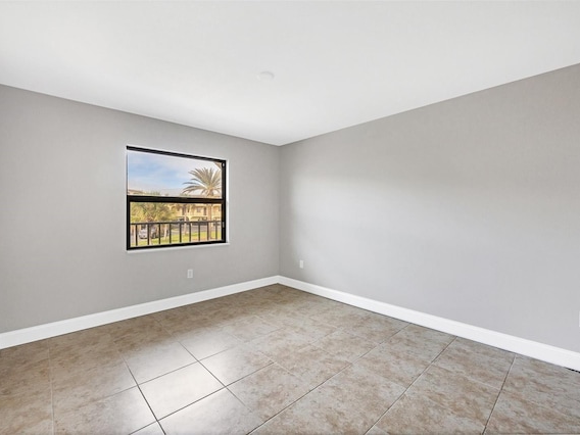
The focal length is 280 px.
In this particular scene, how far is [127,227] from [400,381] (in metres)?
3.19

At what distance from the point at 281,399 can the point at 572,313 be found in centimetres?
236

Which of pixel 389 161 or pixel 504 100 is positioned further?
pixel 389 161

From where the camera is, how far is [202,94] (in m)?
2.75

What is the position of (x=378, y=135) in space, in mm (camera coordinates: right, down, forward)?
(1096, -1020, 3442)

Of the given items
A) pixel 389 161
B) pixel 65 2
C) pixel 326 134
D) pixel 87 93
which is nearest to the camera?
pixel 65 2

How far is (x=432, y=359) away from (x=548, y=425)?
31.2 inches

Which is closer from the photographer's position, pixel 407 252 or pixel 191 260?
pixel 407 252

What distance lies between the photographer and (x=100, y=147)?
3.05 metres

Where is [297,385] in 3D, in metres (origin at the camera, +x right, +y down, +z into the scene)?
(0.06, 1.20, 2.00)

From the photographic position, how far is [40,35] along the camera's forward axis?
73.3 inches

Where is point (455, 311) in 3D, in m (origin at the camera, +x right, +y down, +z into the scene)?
(1.68, 0.95, 2.81)

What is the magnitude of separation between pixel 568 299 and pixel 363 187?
85.5 inches

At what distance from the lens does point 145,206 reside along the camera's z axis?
11.4 ft

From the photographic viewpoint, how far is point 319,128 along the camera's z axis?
3843 mm

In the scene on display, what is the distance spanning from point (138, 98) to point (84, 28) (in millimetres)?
1085

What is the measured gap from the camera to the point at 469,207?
271 cm

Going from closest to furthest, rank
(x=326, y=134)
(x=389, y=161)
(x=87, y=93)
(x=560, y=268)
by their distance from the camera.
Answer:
(x=560, y=268), (x=87, y=93), (x=389, y=161), (x=326, y=134)

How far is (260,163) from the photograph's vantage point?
456cm

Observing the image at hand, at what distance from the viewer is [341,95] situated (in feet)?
9.08

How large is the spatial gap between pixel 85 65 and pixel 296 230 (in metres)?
3.20

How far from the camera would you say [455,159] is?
279 centimetres

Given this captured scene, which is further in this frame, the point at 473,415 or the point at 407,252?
the point at 407,252
